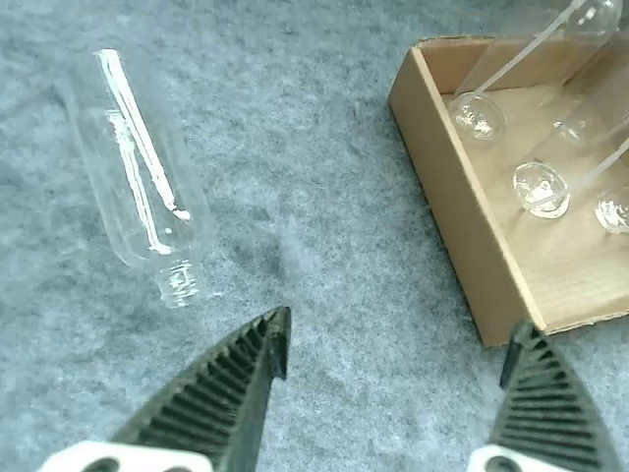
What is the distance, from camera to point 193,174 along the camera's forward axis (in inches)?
8.58

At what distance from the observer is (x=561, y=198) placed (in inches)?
10.37

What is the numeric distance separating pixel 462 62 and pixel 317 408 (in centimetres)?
19.8

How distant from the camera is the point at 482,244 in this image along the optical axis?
20.3 centimetres

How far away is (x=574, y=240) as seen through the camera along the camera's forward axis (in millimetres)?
255

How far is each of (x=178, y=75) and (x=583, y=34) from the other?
196mm

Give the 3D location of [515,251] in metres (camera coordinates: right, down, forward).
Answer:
(0.104, 0.008, 0.243)

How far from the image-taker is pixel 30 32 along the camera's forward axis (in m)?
0.226

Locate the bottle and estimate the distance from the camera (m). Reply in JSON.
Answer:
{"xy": [142, 206], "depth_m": 0.207}

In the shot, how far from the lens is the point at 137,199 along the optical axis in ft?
0.680

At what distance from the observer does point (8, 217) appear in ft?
0.628

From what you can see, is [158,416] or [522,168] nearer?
[158,416]

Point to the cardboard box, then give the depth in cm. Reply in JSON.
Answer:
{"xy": [462, 237], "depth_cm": 21.7}

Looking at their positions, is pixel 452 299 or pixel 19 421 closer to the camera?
pixel 19 421

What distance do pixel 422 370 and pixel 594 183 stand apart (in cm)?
16.7

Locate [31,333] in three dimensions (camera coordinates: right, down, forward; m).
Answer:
(-0.118, 0.039, 0.178)

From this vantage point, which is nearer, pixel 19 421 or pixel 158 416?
pixel 158 416

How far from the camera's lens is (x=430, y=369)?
0.687ft

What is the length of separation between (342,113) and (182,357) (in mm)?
154
